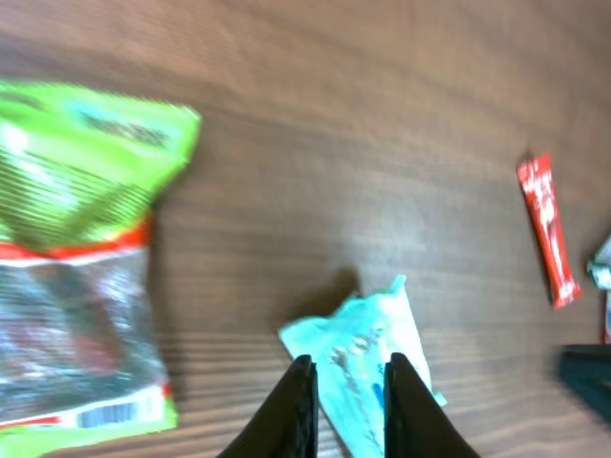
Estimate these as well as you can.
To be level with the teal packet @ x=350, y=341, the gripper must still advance 0.117 meters.
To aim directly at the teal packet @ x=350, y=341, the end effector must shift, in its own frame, down.
